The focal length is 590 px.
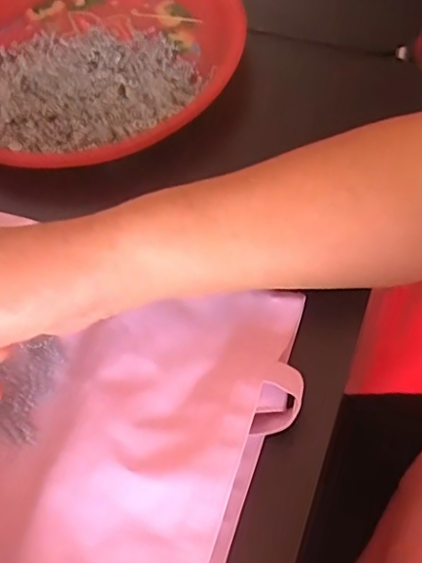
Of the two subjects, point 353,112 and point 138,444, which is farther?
point 353,112

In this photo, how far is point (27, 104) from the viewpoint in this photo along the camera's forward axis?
42.3cm

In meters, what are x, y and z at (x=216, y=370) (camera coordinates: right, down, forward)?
(0.003, 0.047, 0.316)

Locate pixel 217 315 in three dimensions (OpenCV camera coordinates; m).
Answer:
(0.004, 0.019, 0.338)

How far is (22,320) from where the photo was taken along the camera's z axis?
0.254m

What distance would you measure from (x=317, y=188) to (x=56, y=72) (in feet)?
0.804

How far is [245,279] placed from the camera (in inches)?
11.40

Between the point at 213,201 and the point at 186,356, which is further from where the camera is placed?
the point at 186,356

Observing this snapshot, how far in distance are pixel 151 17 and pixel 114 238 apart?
0.284m

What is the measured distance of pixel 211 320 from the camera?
0.337m

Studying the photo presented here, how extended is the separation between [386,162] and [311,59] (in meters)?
0.172

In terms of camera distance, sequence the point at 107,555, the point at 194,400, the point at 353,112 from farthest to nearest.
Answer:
the point at 353,112 → the point at 194,400 → the point at 107,555

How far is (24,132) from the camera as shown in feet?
1.357

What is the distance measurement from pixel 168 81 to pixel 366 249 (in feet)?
0.700

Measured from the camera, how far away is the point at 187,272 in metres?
0.278

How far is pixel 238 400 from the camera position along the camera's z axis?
11.74 inches

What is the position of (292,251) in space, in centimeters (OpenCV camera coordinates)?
(4.0, -1.5, 28.8)

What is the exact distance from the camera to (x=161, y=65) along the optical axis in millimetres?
430

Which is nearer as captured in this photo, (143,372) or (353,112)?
(143,372)

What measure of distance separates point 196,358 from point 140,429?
0.156 ft

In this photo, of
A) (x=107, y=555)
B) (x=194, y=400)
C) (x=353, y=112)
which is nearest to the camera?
(x=107, y=555)

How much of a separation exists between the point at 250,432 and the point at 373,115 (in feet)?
0.868

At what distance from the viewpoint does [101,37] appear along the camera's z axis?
0.458 m
